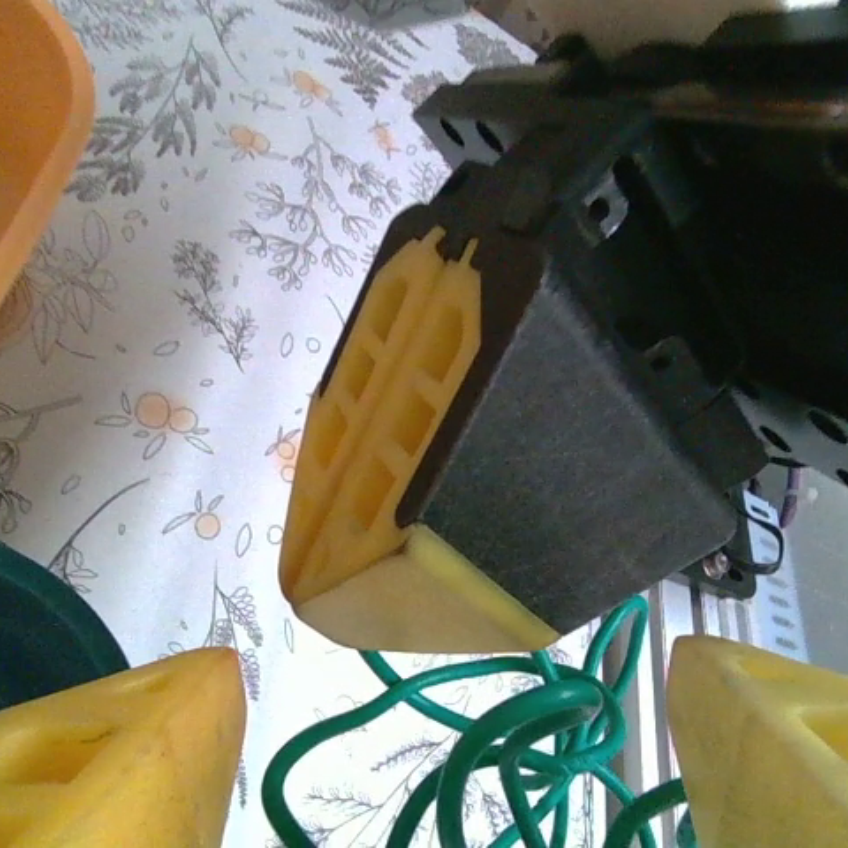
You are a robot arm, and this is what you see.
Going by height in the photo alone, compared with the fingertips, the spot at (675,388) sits higher.
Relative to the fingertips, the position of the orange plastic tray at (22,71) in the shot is higher.
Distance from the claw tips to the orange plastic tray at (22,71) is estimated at 20.7 cm.
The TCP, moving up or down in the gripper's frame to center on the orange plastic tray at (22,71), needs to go 7.8 cm up.
